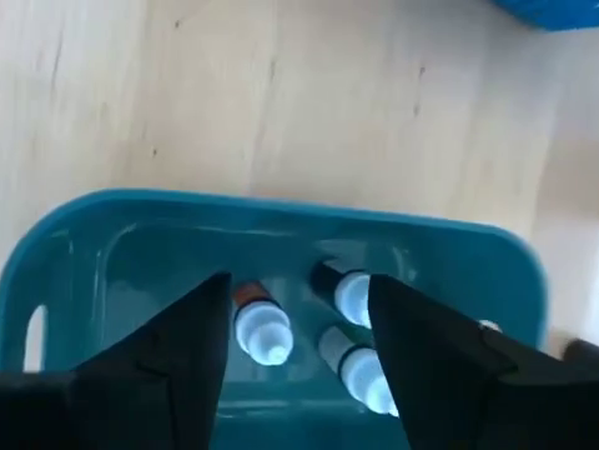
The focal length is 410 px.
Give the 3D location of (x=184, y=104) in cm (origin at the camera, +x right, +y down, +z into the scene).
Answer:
(-4.3, -4.5, 14.8)

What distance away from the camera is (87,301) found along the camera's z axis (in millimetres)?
139

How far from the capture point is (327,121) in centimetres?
16.6

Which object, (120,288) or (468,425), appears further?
(120,288)

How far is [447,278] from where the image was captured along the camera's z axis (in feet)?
0.534

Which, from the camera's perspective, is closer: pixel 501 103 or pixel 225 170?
pixel 225 170

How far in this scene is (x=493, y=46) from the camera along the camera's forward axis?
0.606 feet

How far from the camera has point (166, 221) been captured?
0.149 m

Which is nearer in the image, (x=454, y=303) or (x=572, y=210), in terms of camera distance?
(x=454, y=303)

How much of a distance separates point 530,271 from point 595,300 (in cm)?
12.8

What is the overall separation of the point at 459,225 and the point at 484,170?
8.7cm

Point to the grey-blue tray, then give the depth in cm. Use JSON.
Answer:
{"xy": [69, 270], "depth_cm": 12.6}

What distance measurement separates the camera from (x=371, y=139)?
0.567 feet

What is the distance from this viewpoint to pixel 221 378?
9.2cm

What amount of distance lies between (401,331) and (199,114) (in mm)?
107

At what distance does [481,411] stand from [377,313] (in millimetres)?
40

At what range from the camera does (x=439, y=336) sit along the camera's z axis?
0.074 metres

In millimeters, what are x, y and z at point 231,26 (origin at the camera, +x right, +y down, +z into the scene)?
(-26, -74, 149)
